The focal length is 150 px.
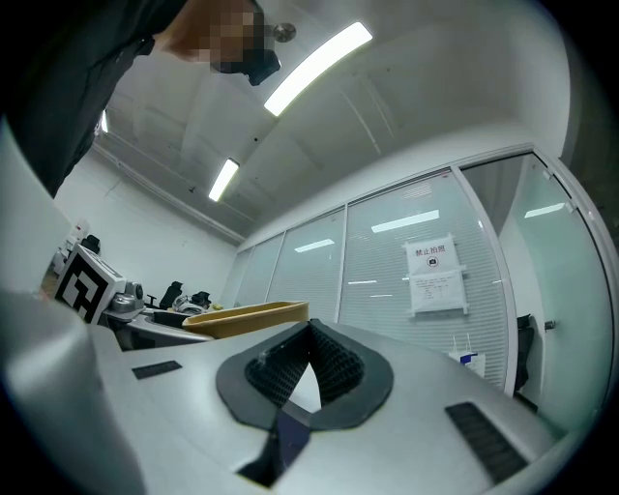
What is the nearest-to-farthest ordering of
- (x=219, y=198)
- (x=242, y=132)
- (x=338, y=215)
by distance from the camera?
(x=338, y=215), (x=242, y=132), (x=219, y=198)

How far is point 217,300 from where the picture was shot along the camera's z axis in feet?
10.390

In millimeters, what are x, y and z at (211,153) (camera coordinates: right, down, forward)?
(-2083, -2025, 2403)

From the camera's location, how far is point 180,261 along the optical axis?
276.1cm

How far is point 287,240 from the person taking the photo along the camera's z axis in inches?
83.64

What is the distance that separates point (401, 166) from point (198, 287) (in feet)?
14.227

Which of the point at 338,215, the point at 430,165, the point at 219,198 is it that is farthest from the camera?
the point at 219,198

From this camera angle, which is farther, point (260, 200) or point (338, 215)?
point (260, 200)

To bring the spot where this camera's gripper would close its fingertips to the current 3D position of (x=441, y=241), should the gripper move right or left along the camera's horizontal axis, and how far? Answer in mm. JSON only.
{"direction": "right", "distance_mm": 847}

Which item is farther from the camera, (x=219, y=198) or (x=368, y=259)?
(x=219, y=198)

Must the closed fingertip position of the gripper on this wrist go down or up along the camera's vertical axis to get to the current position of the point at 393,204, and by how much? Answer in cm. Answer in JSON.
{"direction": "up", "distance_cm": 44.7}

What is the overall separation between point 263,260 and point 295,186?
1628 mm

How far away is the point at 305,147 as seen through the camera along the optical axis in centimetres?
216.1

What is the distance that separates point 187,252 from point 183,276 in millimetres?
581

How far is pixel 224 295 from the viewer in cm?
306.7

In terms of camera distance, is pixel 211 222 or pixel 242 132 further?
pixel 211 222

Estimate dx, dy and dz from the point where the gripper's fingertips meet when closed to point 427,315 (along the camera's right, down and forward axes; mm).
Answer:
(664, 321, 554)

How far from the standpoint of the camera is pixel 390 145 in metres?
1.495

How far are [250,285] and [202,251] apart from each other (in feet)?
6.423

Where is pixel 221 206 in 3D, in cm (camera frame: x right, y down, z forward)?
(-238.4, -115.2, 347.0)

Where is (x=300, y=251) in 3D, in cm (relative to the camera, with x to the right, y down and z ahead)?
(-12.6, 2.7, 176.5)

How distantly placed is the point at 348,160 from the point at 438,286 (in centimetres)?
203.9

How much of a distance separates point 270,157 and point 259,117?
0.723m

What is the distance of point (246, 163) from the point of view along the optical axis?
2.572 m

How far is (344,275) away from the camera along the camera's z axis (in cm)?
118.5

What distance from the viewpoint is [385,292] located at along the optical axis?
895 millimetres

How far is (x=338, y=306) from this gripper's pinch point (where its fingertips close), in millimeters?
1070
